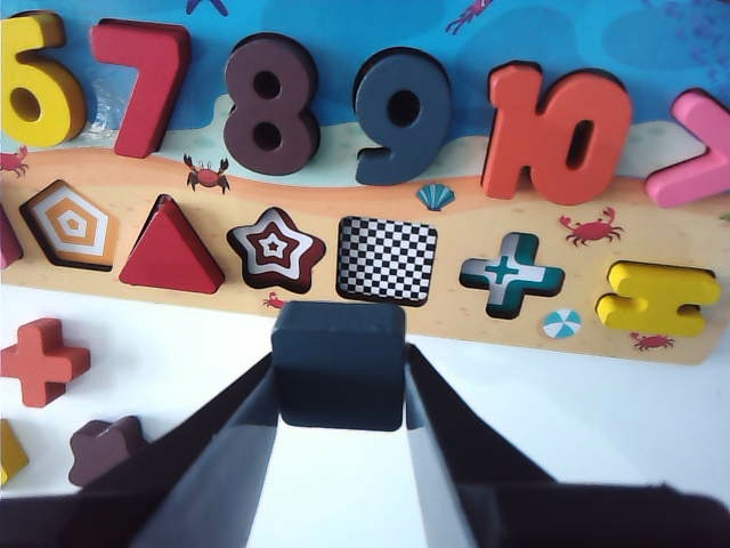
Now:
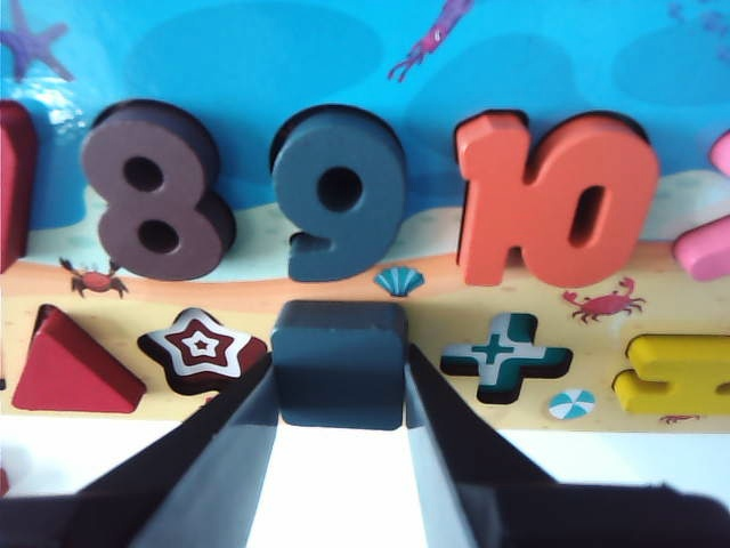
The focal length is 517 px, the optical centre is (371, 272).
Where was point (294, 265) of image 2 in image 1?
[361, 169]
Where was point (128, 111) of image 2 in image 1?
[262, 39]
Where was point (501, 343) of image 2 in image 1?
[508, 264]
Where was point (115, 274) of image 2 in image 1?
[223, 172]
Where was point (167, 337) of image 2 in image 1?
[247, 236]
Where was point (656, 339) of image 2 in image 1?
[631, 265]
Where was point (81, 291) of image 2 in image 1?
[194, 185]
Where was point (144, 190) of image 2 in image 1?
[264, 97]
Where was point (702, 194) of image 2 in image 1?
[666, 141]
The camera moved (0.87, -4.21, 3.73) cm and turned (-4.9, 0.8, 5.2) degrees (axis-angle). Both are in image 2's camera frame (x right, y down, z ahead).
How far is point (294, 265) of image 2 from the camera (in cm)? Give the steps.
Match in image 1: (361, 169)
Lens distortion: small
With the camera's turn undone = (361, 169) rotated by (4.9, -0.8, -5.2) degrees = (342, 124)
Shift in y = 124 - 265 = -141 px
Pixels from centre = 124 - 272 = -148 px
Depth = (focal length * move down - pixels from centre * move ahead) / shift = (517 * (-4.21) - (-148) * 3.73) / (-141) = (-2176.57 - (-552.04)) / (-141) = -1624.53 / (-141) = 11.5 cm
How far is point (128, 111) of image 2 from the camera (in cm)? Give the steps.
Match in image 1: (262, 39)
Lens distortion: small
With the camera's turn undone = (262, 39) rotated by (4.9, -0.8, -5.2) degrees = (226, -5)
Shift in y = -5 - 111 = -116 px
Pixels from centre = -5 - 272 = -277 px
Depth = (focal length * move down - pixels from centre * move ahead) / shift = (517 * (-4.21) - (-277) * 3.73) / (-116) = (-2176.57 - (-1033.21)) / (-116) = -1143.36 / (-116) = 9.9 cm
